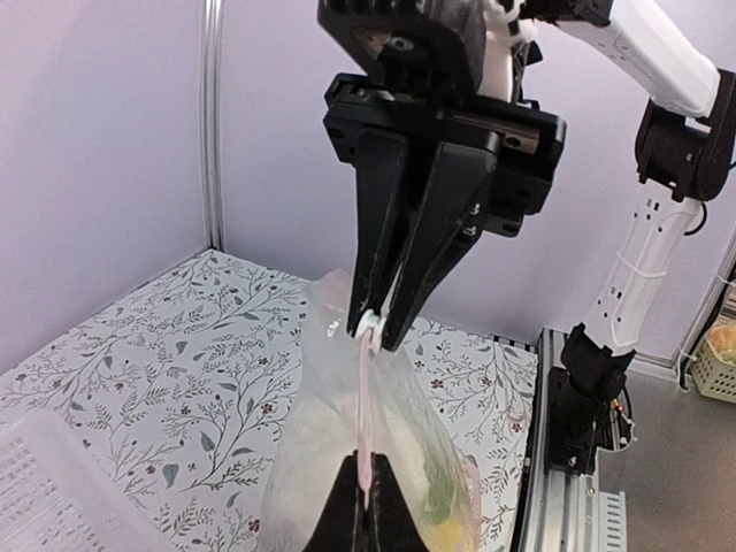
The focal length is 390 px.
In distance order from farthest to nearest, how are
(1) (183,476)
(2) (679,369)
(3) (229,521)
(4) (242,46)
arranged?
(4) (242,46) → (2) (679,369) → (1) (183,476) → (3) (229,521)

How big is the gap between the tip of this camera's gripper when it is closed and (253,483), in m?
0.347

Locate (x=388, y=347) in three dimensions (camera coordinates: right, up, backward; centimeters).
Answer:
(0.9, -2.8, -14.1)

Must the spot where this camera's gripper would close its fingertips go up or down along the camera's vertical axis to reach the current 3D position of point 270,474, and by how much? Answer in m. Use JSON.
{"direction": "down", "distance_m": 0.167}

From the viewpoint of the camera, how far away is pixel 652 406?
1.610 feet

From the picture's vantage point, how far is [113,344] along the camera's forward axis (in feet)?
1.713

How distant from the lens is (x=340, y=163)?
68.8 cm

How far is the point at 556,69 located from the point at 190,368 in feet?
2.276

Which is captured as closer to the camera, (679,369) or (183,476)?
(183,476)

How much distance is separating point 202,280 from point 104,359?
0.869 ft

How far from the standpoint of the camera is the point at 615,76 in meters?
0.457

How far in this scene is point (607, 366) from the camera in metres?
0.380

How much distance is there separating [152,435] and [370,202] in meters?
0.424

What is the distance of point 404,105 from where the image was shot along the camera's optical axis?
0.141 meters

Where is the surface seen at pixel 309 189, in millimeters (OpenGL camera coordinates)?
(-104, 156, -734)

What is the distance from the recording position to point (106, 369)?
1.550 feet

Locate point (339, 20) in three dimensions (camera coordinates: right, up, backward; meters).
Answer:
(-0.006, 0.056, -0.075)

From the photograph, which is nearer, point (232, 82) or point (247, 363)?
point (247, 363)

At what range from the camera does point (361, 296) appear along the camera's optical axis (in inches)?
5.66

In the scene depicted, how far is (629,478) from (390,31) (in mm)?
553

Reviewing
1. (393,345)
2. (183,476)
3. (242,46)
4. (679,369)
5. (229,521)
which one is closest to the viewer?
(393,345)

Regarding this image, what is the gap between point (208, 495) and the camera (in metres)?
0.345

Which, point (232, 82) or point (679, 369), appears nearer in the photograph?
point (679, 369)

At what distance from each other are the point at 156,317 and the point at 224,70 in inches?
19.78

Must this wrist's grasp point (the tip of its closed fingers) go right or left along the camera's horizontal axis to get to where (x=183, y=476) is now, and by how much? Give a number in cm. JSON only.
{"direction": "left", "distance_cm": 19.9}

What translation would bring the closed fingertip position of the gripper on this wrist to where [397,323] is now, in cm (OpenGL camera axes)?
(1.1, 3.3, -4.6)

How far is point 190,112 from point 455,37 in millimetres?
778
